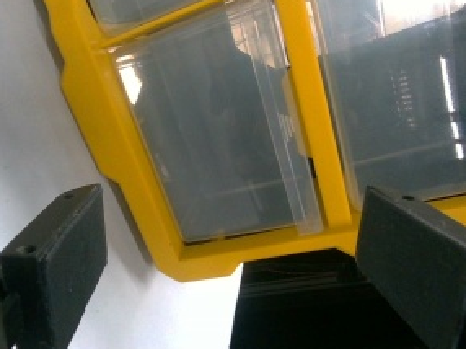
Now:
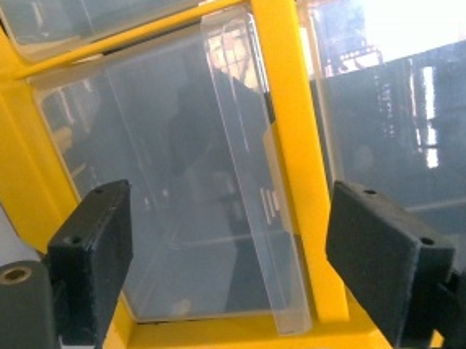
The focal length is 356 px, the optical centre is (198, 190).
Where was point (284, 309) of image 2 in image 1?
[303, 219]
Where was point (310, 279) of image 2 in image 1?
[320, 192]
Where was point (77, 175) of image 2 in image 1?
[143, 121]
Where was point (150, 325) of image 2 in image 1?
[196, 245]
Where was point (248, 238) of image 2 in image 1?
[273, 163]
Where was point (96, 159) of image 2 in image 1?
[158, 107]
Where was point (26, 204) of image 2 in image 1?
[107, 143]
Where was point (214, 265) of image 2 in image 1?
[247, 187]
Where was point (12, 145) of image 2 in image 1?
[99, 97]
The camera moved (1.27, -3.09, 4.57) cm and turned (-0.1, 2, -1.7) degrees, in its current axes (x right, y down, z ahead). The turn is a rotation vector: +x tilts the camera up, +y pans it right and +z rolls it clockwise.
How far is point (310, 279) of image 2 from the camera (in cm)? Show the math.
Match in image 1: (320, 192)
Lens distortion: small
Without the rotation = (320, 192) rotated by (0.1, -2, 1.7) degrees = (306, 195)
Shift in y = 195 - 279 = -84 px
Pixels from centre = 195 - 190 = 5 px
Depth = (focal length * move down - pixels from centre * move ahead) / shift = (356 * (-3.09) - 5 * 4.57) / (-84) = (-1100.04 - 22.85) / (-84) = -1122.89 / (-84) = 13.4 cm
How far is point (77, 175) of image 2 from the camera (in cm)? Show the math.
Match in image 1: (143, 121)
Lens distortion: small
Without the rotation = (143, 121) rotated by (0.1, -2, 1.7) degrees = (132, 118)
Shift in y = 118 - 175 = -57 px
Pixels from centre = 118 - 190 = -72 px
Depth = (focal length * move down - pixels from centre * move ahead) / shift = (356 * (-3.09) - (-72) * 4.57) / (-57) = (-1100.04 - (-329.04)) / (-57) = -771 / (-57) = 13.5 cm
